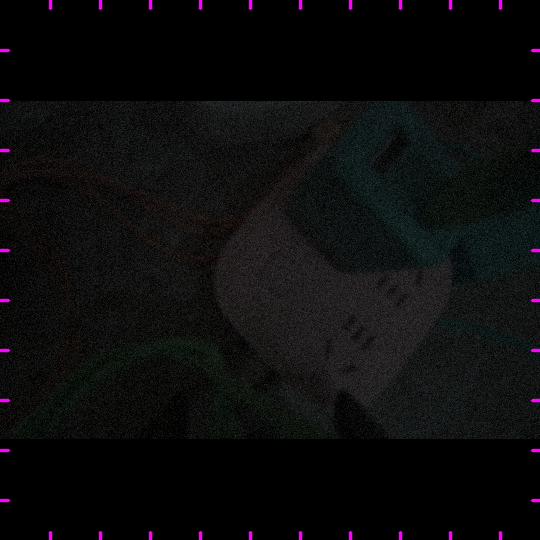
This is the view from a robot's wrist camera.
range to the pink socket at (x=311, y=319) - 0.102 metres.
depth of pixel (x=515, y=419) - 0.162 metres.
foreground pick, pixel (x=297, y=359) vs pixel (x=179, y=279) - Pixel (x=297, y=359).
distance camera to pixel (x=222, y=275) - 0.096 metres.
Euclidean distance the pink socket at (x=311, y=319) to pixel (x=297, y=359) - 0.017 metres.
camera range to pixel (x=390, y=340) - 0.108 metres.
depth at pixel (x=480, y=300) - 0.161 metres.
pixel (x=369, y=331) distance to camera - 0.106 metres.
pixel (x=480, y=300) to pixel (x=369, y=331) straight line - 0.113 metres.
